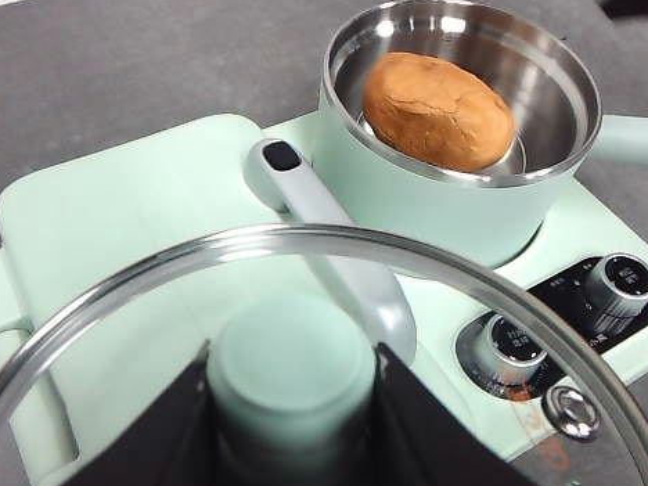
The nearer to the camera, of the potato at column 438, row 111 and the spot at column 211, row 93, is the potato at column 438, row 111.
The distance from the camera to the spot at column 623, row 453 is 151 millimeters.
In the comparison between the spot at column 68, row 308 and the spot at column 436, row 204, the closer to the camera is the spot at column 68, row 308.
